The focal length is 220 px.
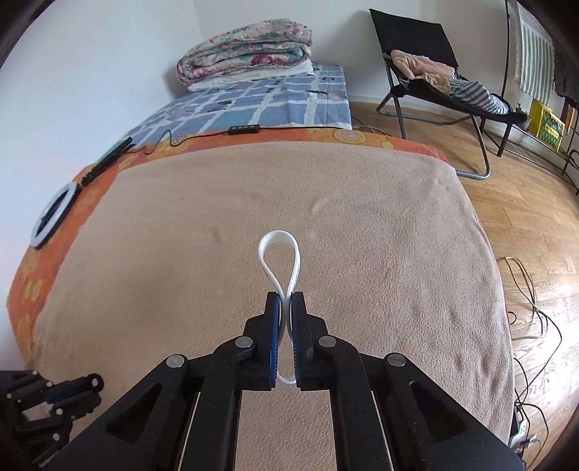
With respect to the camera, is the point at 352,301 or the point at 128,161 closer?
the point at 352,301

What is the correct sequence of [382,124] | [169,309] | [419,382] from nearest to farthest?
[419,382] → [169,309] → [382,124]

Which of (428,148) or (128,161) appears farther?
(128,161)

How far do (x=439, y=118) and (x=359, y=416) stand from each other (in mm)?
1786

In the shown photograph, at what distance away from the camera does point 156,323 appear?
7.23 inches

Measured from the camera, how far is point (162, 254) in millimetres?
235

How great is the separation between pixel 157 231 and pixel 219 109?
1.884 ft

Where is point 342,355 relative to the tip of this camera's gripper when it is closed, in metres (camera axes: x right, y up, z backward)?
(0.020, -0.005, 0.058)

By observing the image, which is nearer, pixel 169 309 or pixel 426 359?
pixel 426 359

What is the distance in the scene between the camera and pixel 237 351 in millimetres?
72

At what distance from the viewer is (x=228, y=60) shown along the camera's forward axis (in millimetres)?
836

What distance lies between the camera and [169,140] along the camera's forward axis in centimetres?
47.7

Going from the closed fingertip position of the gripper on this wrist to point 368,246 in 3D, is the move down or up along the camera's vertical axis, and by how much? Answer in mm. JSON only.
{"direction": "up", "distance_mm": 30}

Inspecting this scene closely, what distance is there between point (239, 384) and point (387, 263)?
18.3 cm

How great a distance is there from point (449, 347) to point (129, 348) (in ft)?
1.009

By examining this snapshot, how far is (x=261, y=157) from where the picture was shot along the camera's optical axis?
1.046ft

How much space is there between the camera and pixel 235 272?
211 mm

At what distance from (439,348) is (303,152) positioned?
0.302 metres

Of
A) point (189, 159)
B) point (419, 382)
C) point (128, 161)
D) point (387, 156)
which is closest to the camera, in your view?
point (419, 382)

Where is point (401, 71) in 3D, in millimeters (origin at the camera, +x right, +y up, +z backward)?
(511, 739, -663)

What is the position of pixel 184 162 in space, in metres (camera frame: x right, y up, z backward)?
(-0.177, 0.138, -0.348)

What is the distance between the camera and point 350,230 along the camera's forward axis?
22.8 centimetres

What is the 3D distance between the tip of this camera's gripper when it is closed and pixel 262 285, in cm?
7.4

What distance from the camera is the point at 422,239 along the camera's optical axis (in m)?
0.212

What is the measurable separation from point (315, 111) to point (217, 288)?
51.3 centimetres

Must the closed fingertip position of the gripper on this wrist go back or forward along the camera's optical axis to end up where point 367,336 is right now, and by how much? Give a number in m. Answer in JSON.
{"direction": "forward", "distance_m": 0.034}

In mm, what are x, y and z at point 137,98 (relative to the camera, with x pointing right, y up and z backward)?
(-754, 728, -778)
